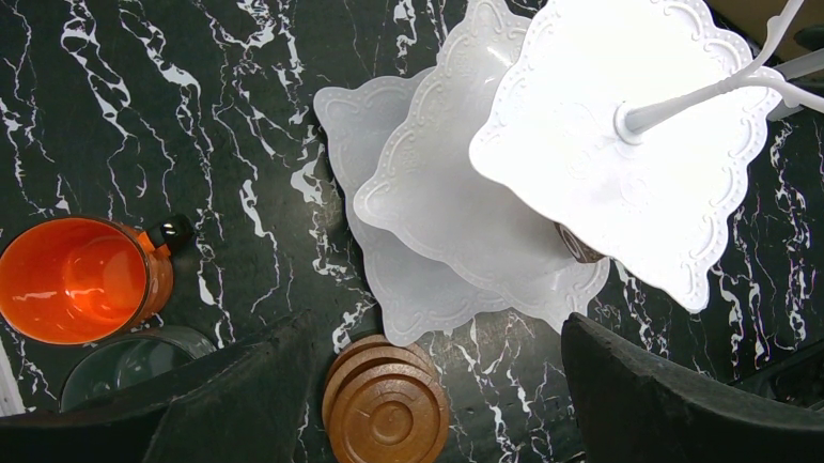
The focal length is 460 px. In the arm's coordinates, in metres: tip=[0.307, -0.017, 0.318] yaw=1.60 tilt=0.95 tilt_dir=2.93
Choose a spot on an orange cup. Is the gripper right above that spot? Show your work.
Orange cup: at (86, 267)
Spot straight below the gripper: (337, 291)
Offset right in the image ≈ -0.201 m
Offset up in the image ≈ 0.020 m
Image right, in the arm's axes = (cos(yaw), sin(yaw)) = (cos(1.60), sin(1.60)) = (-0.029, 1.000)
Image up, in the arm's axes = (-sin(yaw), cos(yaw)) = (-1.000, -0.029)
Move = offset right × image right + offset up × image up = -0.201 × (-0.029, 1.000) + 0.020 × (-1.000, -0.029) = (-0.014, -0.202) m
Goal = tip + move = (0.307, -0.017) + (-0.014, -0.202) = (0.293, -0.219) m
Length of the move = √((-0.014)² + (-0.202)²) = 0.202 m
Lined up (within 0.02 m)? 0.202 ≥ 0.02, so no
